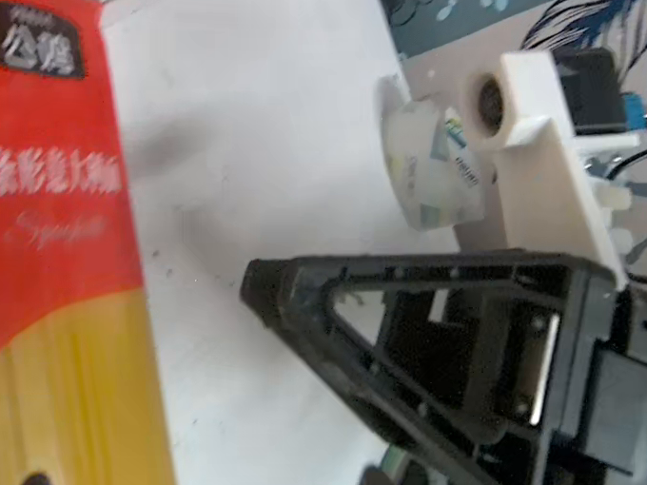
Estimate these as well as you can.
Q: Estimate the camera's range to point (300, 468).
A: 326 millimeters
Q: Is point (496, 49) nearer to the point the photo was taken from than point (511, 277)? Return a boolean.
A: false
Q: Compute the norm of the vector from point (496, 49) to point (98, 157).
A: 548 millimeters
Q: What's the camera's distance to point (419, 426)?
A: 190 millimeters
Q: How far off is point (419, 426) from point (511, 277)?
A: 46 millimeters
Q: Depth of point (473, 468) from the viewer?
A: 189 millimeters
